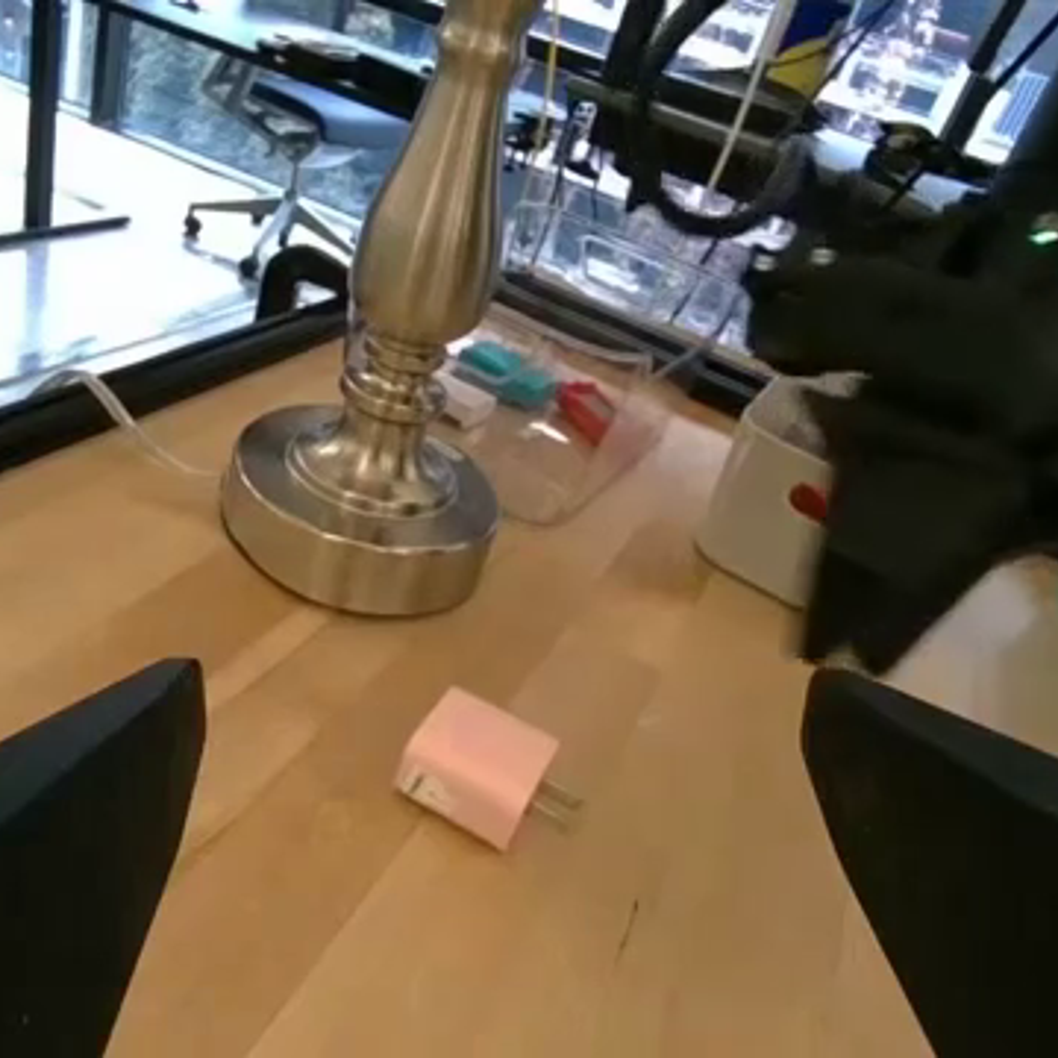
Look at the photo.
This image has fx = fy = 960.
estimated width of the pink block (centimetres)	4.5
